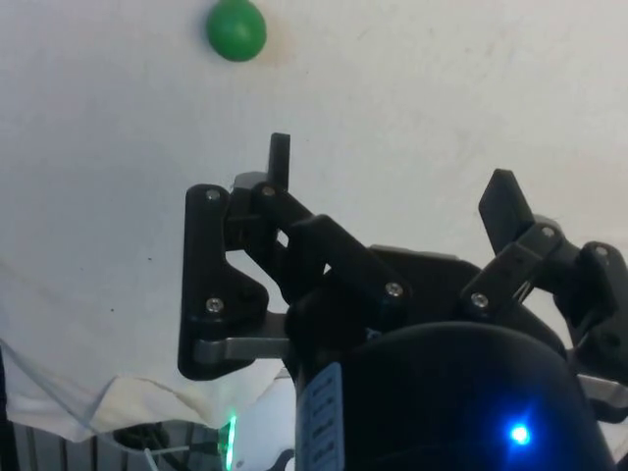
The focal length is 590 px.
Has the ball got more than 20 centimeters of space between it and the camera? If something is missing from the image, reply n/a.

yes

